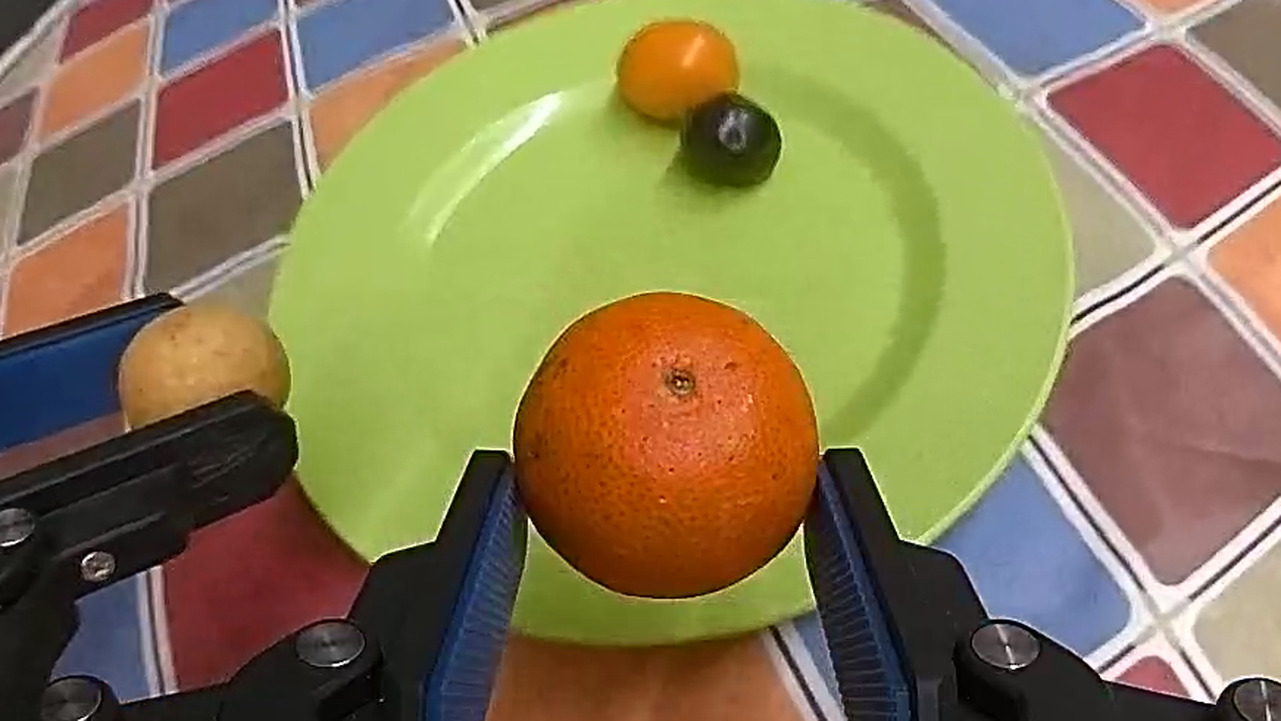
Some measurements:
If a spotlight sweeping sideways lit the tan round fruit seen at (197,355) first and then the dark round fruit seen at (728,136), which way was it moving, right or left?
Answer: right
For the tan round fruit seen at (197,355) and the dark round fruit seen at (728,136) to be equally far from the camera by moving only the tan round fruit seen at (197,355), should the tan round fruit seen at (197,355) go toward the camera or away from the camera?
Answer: away from the camera
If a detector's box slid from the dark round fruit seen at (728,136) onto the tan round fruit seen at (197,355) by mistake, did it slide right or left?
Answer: left
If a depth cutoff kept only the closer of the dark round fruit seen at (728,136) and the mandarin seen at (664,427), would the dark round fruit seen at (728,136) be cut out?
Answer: yes
